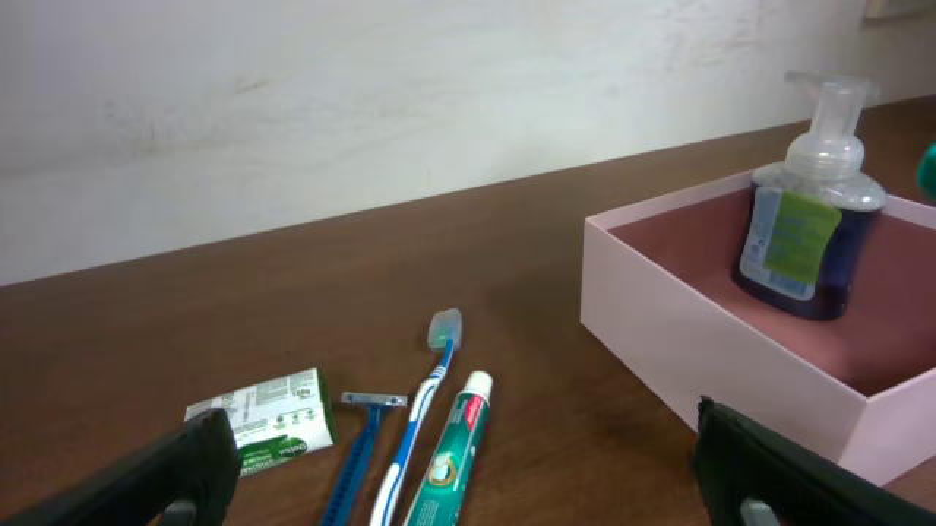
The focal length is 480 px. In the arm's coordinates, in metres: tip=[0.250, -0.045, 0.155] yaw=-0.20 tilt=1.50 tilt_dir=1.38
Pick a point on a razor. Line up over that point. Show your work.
Razor: at (369, 402)
Where the gripper would land: below the picture
Gap right in the picture: about -0.079 m
Gap up in the picture: about 0.158 m
Picture right, in the arm's axes = (cos(yaw), sin(yaw)) = (cos(-0.20), sin(-0.20)) = (0.980, -0.199)
Picture up, in the arm's axes = (-sin(yaw), cos(yaw)) = (0.199, 0.980)
Move = gap right * picture right + gap up * picture up = -0.079 * (0.980, -0.199) + 0.158 * (0.199, 0.980) = (-0.046, 0.171) m
New position = tip + move = (0.250, -0.045) + (-0.046, 0.171) = (0.204, 0.126) m
Length of the move = sqrt((-0.046)^2 + 0.171^2) = 0.177 m
Lined up before moving (within 0.02 m)? 0.177 >= 0.02, so no
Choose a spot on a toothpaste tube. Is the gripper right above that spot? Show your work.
Toothpaste tube: at (457, 440)
Where the gripper would land: below the picture
Gap right in the picture: about -0.020 m
Gap up in the picture: about 0.119 m
Picture right, in the arm's axes = (cos(yaw), sin(yaw)) = (cos(-0.20), sin(-0.20)) = (0.980, -0.199)
Picture up, in the arm's axes = (-sin(yaw), cos(yaw)) = (0.199, 0.980)
Move = gap right * picture right + gap up * picture up = -0.020 * (0.980, -0.199) + 0.119 * (0.199, 0.980) = (0.004, 0.121) m
New position = tip + move = (0.250, -0.045) + (0.004, 0.121) = (0.254, 0.076) m
Length of the move = sqrt(0.004^2 + 0.121^2) = 0.121 m
Lined up (within 0.02 m)? 0.121 >= 0.02, so no
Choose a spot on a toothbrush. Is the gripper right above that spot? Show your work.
Toothbrush: at (440, 335)
Where the gripper would land: below the picture
Gap right in the picture: about -0.035 m
Gap up in the picture: about 0.225 m
Picture right, in the arm's axes = (cos(yaw), sin(yaw)) = (cos(-0.20), sin(-0.20)) = (0.980, -0.199)
Picture up, in the arm's axes = (-sin(yaw), cos(yaw)) = (0.199, 0.980)
Move = gap right * picture right + gap up * picture up = -0.035 * (0.980, -0.199) + 0.225 * (0.199, 0.980) = (0.010, 0.227) m
New position = tip + move = (0.250, -0.045) + (0.010, 0.227) = (0.260, 0.182) m
Length of the move = sqrt(0.010^2 + 0.227^2) = 0.227 m
Lined up (within 0.02 m)? 0.227 >= 0.02, so no
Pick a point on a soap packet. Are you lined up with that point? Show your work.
Soap packet: at (265, 417)
Where the gripper would land: below the picture
Gap right in the picture: about -0.137 m
Gap up in the picture: about 0.138 m
Picture right, in the arm's axes = (cos(yaw), sin(yaw)) = (cos(-0.20), sin(-0.20)) = (0.980, -0.199)
Picture up, in the arm's axes = (-sin(yaw), cos(yaw)) = (0.199, 0.980)
Move = gap right * picture right + gap up * picture up = -0.137 * (0.980, -0.199) + 0.138 * (0.199, 0.980) = (-0.107, 0.163) m
New position = tip + move = (0.250, -0.045) + (-0.107, 0.163) = (0.143, 0.118) m
Length of the move = sqrt((-0.107)^2 + 0.163^2) = 0.195 m
Lined up (within 0.02 m)? 0.195 >= 0.02, so no
